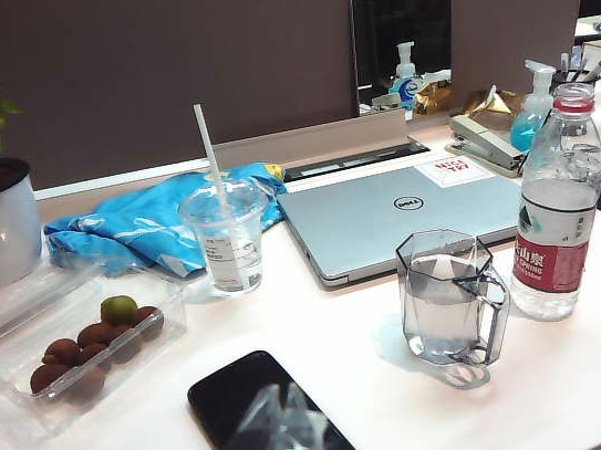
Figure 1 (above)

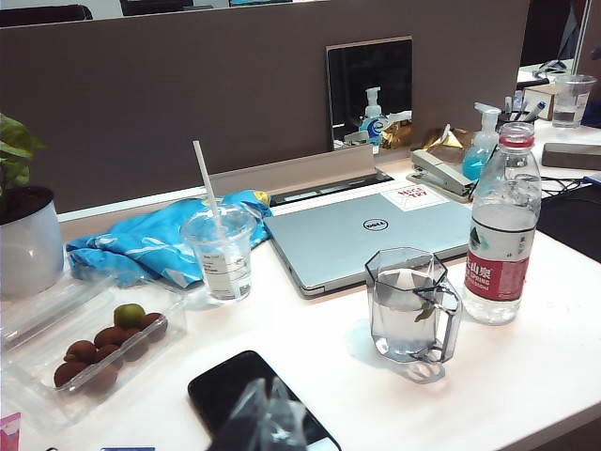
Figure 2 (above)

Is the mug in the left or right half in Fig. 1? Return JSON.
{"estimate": "right"}
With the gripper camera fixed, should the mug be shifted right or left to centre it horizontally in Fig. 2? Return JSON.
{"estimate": "left"}
